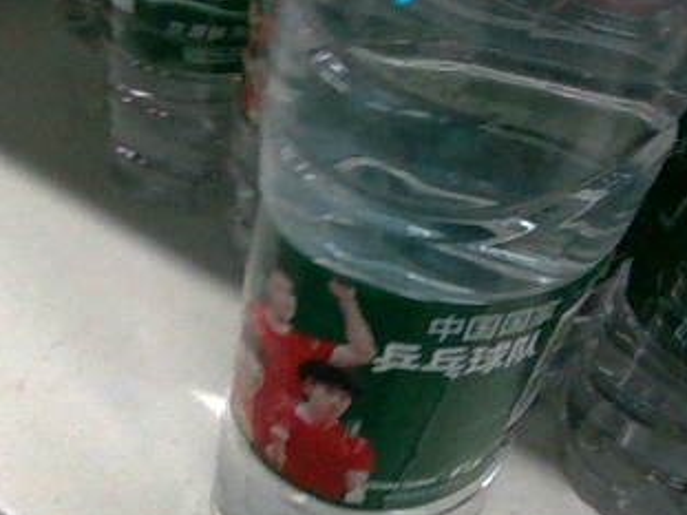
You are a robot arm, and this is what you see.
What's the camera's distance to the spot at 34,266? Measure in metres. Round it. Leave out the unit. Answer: 0.29
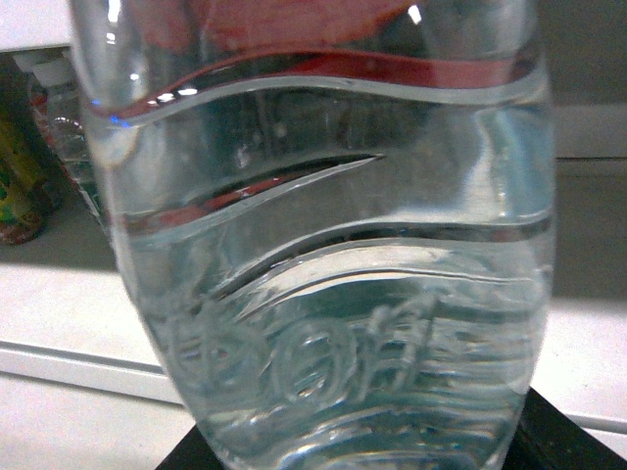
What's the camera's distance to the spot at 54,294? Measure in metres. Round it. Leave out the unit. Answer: 0.44
